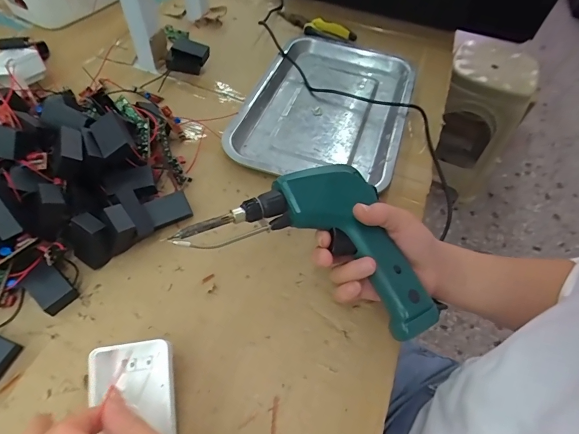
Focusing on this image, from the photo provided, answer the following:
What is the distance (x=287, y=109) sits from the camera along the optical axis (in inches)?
19.54

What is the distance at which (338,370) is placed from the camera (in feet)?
0.998

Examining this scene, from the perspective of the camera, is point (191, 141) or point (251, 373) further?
point (191, 141)

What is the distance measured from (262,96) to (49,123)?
0.260m

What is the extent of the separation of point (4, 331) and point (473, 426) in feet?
1.281

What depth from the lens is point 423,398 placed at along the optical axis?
0.387 m

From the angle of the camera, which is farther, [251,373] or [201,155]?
[201,155]

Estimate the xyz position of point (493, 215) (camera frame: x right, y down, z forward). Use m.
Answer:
(0.883, -0.008, 1.511)

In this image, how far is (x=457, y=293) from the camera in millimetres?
341

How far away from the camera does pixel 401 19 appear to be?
0.677 meters

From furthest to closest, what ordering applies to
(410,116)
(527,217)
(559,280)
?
(527,217) → (410,116) → (559,280)

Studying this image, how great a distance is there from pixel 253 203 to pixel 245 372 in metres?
0.146

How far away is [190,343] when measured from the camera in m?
0.309

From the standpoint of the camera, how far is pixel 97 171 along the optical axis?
1.186 ft

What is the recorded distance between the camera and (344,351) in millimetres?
314

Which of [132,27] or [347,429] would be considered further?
[132,27]

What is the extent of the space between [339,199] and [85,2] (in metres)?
0.563

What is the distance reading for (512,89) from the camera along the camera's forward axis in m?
1.106

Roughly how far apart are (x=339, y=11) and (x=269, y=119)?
39.6 centimetres

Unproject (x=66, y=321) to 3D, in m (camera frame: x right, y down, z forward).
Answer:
(-0.202, 0.095, 0.316)

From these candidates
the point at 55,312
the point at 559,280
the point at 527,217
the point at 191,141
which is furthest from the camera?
the point at 527,217

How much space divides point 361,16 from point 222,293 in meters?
0.621

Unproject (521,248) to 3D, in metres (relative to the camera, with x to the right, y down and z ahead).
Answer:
(0.939, 0.127, 1.411)
